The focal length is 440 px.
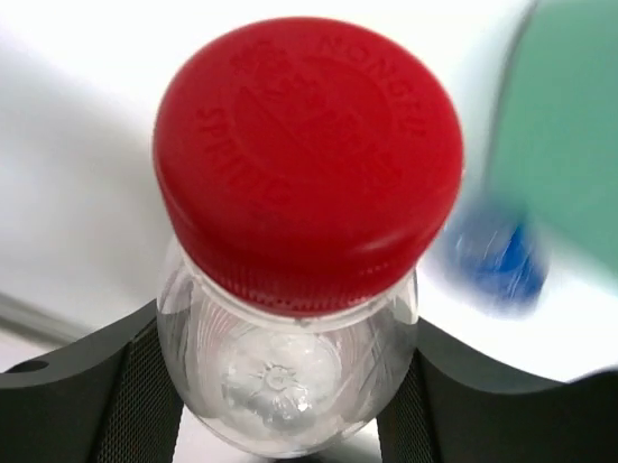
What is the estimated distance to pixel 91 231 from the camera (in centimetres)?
28.8

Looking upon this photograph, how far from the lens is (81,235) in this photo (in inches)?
11.33

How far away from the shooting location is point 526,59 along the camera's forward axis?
30.3 cm

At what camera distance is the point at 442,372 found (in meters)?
0.072

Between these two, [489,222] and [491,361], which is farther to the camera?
[489,222]

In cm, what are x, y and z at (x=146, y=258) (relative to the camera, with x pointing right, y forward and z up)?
(-11.5, 30.8, -1.9)

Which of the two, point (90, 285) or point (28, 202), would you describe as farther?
point (90, 285)

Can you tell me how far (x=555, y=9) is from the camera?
28.7 centimetres

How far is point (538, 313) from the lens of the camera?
0.462m

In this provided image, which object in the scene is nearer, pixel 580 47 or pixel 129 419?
pixel 129 419

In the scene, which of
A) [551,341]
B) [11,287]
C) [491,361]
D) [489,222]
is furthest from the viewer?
[551,341]

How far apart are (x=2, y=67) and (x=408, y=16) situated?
0.777 ft

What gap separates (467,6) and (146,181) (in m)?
0.236

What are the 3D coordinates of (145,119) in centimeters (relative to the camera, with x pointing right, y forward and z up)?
(-9.9, 26.4, 6.8)

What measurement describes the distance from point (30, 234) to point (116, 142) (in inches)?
3.33

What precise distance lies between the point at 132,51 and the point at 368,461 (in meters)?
0.477

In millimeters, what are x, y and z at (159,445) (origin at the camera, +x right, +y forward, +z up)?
(-36, 103, -51)

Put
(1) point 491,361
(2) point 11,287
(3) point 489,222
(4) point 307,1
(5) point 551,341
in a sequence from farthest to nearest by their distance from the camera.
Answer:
(5) point 551,341
(3) point 489,222
(2) point 11,287
(4) point 307,1
(1) point 491,361

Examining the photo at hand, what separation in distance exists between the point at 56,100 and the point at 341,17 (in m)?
0.174

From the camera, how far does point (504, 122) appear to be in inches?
12.94

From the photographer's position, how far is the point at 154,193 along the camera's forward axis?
0.287 meters

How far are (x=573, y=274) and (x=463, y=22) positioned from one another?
29.2 centimetres

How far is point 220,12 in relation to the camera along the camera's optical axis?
0.813 ft
